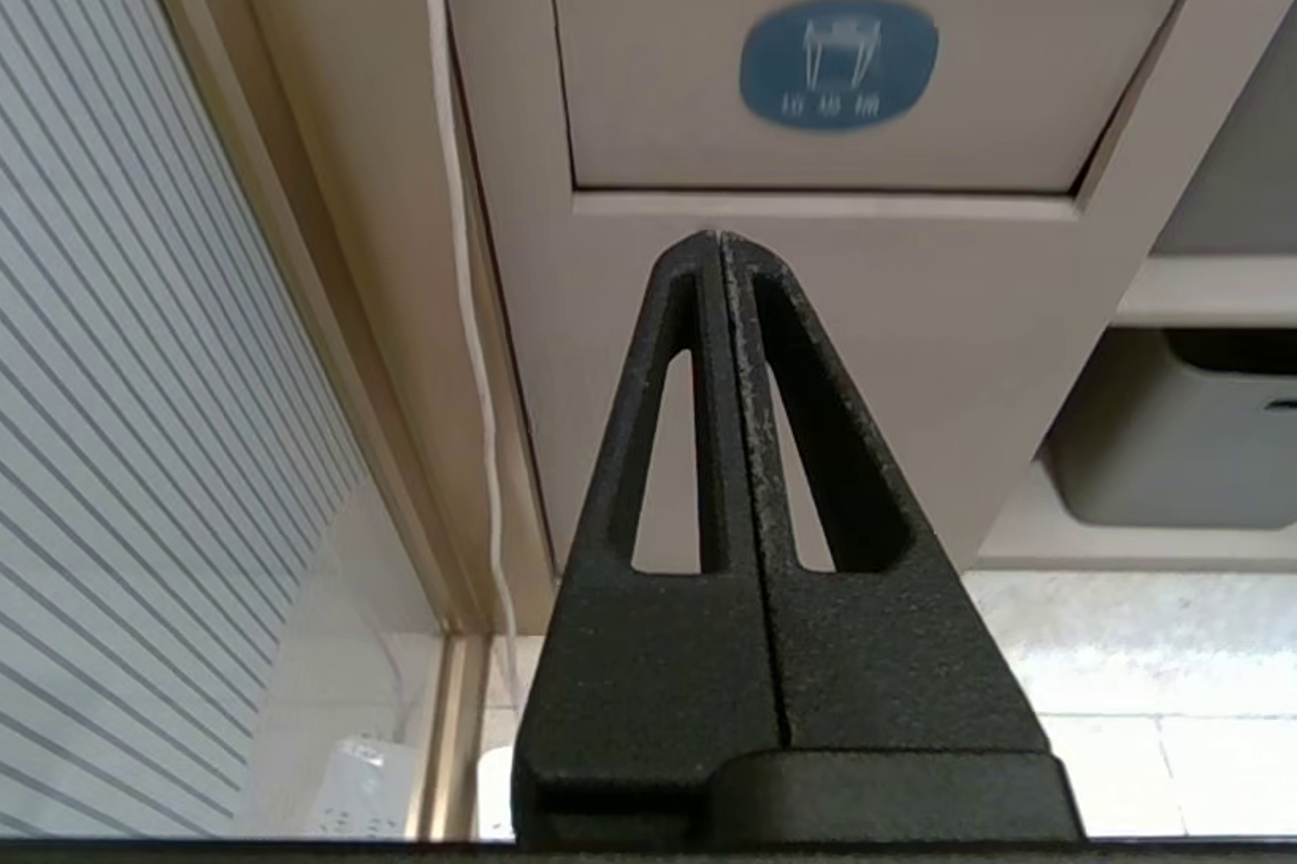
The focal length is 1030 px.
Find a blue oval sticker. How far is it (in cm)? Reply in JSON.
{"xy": [844, 49], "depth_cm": 52.5}
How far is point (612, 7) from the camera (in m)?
0.51
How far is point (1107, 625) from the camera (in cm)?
101.8
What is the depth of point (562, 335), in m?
0.72
